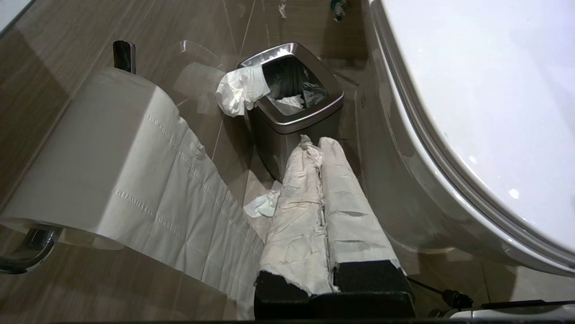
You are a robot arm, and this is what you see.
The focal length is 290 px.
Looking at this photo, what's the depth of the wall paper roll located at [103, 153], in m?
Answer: Approx. 0.164 m
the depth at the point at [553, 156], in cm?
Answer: Approx. 33.4 cm
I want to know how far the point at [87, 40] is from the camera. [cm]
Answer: Approx. 24.1 cm
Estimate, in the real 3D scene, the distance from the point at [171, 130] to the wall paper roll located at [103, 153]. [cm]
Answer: Approx. 5.3 cm
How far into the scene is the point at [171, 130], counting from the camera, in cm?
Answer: Approx. 20.9 cm
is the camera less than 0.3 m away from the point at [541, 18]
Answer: No
